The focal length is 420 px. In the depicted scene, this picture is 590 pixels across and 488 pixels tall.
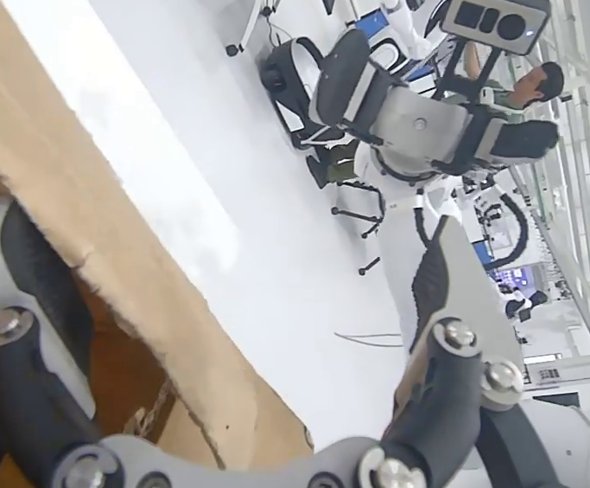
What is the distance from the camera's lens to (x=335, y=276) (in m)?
2.906

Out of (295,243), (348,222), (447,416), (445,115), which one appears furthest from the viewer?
(348,222)

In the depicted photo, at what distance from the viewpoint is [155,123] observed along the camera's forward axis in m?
0.471

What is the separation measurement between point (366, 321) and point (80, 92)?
3023mm

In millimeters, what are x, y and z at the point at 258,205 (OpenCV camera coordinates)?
(-187, -204, 2173)

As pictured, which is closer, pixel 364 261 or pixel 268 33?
pixel 268 33

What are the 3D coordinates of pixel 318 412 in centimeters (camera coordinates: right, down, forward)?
(11.3, 84.3, 218.6)

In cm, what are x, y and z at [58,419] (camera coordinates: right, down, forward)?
(-3.8, 2.9, 6.5)

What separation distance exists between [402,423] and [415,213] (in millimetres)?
309

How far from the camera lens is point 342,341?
2695mm

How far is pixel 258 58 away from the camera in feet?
8.489

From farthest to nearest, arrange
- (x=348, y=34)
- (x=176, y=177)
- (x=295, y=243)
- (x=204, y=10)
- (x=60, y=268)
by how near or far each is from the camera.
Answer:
(x=295, y=243), (x=204, y=10), (x=176, y=177), (x=348, y=34), (x=60, y=268)

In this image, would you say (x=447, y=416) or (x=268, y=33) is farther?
(x=268, y=33)

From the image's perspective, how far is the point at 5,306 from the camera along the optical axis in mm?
75

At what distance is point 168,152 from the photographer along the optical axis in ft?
1.599

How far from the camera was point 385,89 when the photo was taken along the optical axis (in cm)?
27.6

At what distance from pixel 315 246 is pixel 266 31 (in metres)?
1.565

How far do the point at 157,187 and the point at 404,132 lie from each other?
0.942 feet

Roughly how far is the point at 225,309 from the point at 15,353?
170.3cm

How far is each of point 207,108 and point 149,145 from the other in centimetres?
156.4

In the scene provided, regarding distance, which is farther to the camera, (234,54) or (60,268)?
(234,54)

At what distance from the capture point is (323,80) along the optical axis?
9.17 inches

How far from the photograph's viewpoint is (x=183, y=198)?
19.77 inches
